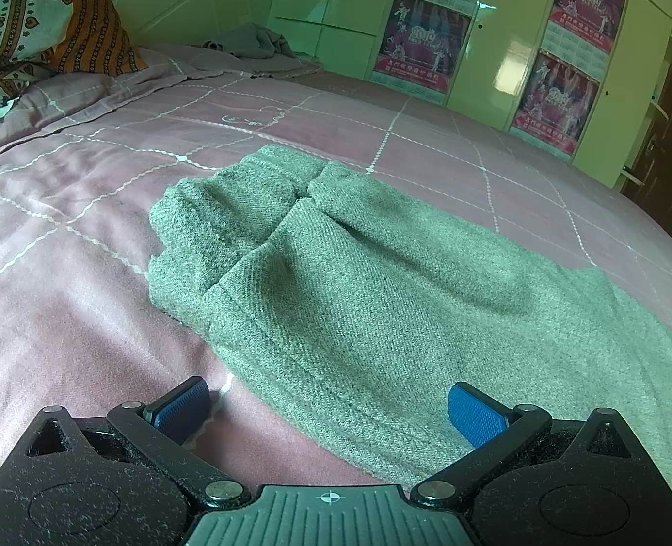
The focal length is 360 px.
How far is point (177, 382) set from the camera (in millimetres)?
130

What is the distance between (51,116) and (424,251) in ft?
1.658

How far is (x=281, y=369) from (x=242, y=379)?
2.1 cm

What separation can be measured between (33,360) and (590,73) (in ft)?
7.194

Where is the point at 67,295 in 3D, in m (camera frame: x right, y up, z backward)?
(-0.129, -0.008, -0.143)

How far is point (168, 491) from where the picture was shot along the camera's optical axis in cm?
5.4

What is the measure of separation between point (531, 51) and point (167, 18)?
160.5 centimetres

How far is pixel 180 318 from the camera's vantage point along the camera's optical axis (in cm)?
15.1

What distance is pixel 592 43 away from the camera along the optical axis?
126.0cm

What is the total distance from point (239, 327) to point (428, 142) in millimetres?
506

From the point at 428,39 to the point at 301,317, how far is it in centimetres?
186.4

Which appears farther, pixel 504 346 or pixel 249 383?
pixel 504 346

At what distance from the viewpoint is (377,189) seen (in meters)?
0.236

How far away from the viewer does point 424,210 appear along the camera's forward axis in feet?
0.873

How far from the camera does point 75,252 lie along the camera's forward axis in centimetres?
16.9

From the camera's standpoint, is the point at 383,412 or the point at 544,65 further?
the point at 544,65

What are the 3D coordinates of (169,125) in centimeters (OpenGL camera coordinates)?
(-20.1, 18.4, -39.7)

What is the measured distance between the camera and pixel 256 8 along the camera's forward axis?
4.580ft

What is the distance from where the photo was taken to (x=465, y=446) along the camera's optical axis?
121mm

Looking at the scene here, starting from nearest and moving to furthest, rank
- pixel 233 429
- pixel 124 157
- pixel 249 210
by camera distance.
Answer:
pixel 233 429, pixel 249 210, pixel 124 157

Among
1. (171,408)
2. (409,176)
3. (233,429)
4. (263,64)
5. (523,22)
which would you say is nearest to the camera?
(171,408)

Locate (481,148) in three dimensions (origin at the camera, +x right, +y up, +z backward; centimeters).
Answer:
(26.5, 23.1, -61.7)

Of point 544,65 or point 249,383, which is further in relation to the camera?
point 544,65
